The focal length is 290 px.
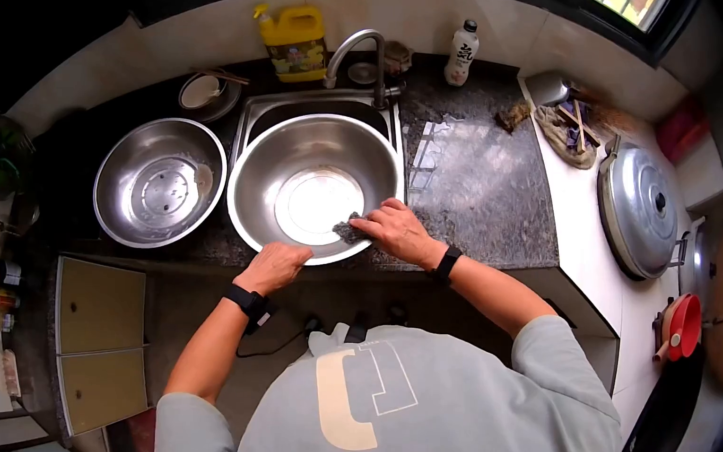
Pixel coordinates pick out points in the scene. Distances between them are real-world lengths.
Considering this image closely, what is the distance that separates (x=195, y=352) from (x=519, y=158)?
775 mm

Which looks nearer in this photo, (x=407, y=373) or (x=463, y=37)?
(x=407, y=373)

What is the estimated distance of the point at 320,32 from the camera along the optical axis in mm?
545

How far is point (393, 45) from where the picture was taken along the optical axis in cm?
62.1

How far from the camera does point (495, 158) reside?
643 millimetres

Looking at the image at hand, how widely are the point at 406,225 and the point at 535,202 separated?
1.295 ft

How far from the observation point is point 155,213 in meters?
0.558

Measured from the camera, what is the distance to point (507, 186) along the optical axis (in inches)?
24.65

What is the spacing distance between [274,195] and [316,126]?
0.175 m

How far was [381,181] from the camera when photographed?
57.6 centimetres

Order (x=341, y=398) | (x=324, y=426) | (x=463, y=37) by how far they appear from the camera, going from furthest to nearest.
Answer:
(x=463, y=37), (x=341, y=398), (x=324, y=426)

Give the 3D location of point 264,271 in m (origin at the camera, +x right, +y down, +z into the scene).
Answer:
(-0.142, 0.067, 0.411)

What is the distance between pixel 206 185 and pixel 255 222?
0.665 ft

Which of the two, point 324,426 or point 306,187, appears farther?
point 306,187

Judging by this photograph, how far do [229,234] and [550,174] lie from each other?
0.797m

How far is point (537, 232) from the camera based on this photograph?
1.968 feet

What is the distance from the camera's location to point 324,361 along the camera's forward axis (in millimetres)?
262

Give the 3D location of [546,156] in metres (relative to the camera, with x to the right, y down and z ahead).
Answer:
(0.496, -0.181, 0.644)

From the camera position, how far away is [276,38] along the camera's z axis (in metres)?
0.526

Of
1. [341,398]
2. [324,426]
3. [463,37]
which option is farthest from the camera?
[463,37]

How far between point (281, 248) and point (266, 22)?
50.0cm

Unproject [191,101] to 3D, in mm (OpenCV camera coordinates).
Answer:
(-421, -319, 596)
